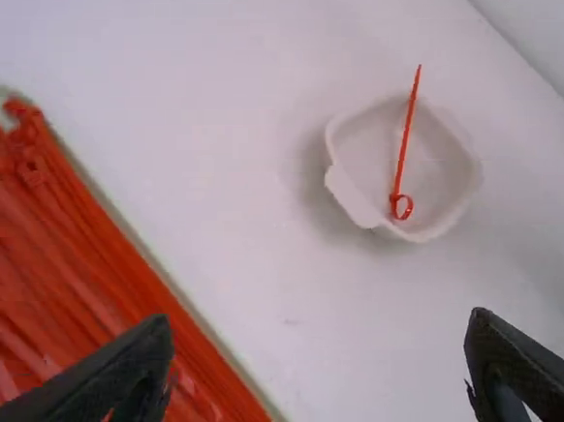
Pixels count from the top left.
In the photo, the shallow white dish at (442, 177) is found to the right of the gripper.
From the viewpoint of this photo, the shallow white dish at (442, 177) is four hundred thirty millimetres away.
